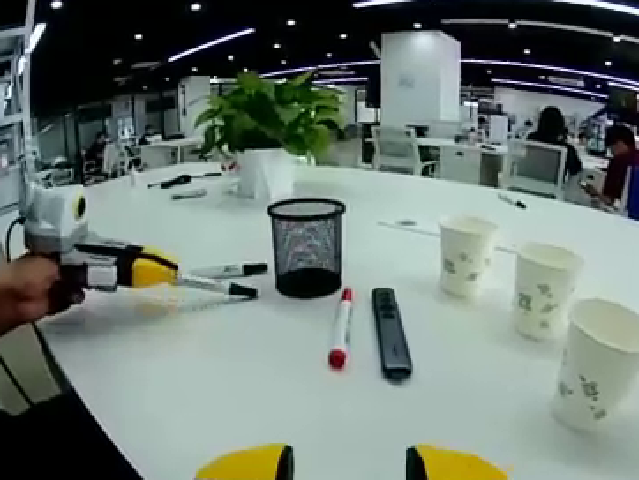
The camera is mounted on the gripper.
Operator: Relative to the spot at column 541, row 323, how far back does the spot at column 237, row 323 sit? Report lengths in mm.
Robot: 61 millimetres
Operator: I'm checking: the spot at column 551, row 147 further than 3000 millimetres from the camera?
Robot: No
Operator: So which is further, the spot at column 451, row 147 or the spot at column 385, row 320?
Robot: The spot at column 451, row 147
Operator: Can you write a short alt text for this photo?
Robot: A hand holds a gripper with yellow fingertips near markers, a pen holder and paper cups on a white office table.
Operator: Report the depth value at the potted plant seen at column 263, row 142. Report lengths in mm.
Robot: 866 millimetres
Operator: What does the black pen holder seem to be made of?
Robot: It seems to be made of metal mesh.
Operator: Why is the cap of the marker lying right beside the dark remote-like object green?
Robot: The cap of that marker is actually red, not green.
